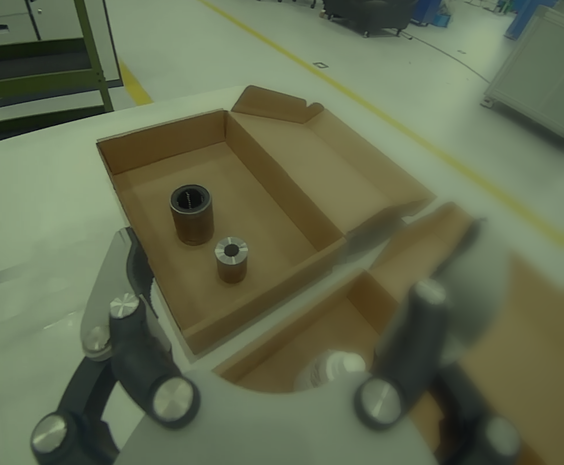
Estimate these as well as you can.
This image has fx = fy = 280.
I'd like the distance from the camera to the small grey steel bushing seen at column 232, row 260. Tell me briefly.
32.4 cm.
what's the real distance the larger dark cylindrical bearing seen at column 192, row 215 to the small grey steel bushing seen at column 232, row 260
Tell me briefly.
roughly 7.3 cm
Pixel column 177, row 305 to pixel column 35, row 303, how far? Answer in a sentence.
I get 16.3 cm.
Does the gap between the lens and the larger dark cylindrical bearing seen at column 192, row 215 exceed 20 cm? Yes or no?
Yes.
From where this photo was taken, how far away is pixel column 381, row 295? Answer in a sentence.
Its depth is about 31.2 cm.
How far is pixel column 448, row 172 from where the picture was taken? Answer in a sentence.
Its depth is about 142.9 cm.
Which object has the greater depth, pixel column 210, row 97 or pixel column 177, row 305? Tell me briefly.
Pixel column 210, row 97.
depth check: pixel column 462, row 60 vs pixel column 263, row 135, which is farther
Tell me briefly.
Pixel column 462, row 60.
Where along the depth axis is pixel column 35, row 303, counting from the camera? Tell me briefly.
Somewhere near 32.1 cm.
